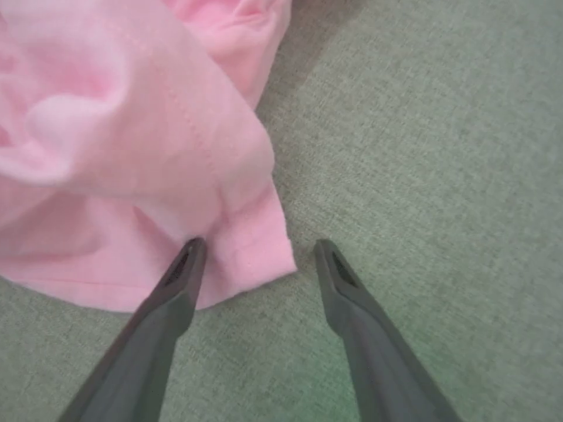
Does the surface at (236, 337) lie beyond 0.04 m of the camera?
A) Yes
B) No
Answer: A
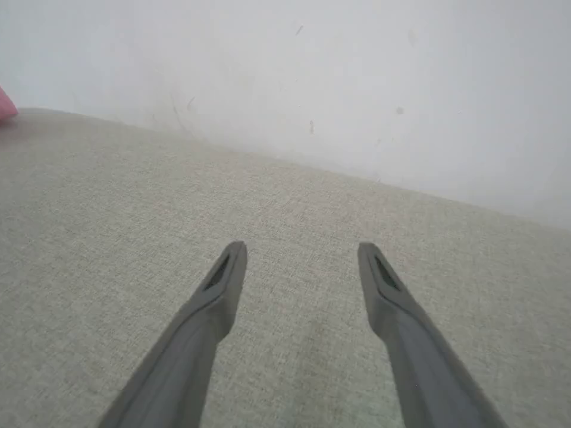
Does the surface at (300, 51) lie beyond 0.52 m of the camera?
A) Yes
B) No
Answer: B
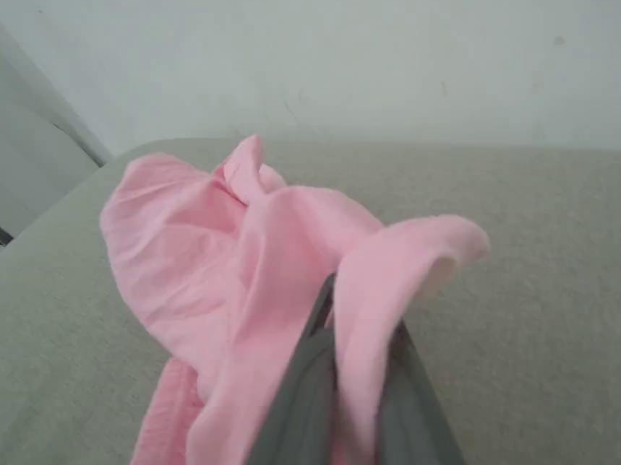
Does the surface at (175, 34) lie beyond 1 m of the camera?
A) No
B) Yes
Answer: A
